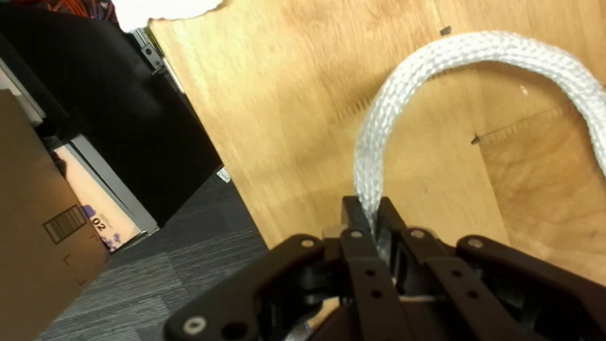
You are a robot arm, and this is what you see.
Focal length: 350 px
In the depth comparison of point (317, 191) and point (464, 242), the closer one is point (464, 242).
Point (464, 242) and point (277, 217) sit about 0.13 m from each other.
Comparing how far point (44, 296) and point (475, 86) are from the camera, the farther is point (44, 296).
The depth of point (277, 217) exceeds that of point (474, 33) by 0.06 m.
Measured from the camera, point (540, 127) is 0.20 m away.
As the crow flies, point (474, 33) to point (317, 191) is 0.12 m.
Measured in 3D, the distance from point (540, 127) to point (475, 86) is 0.05 m.
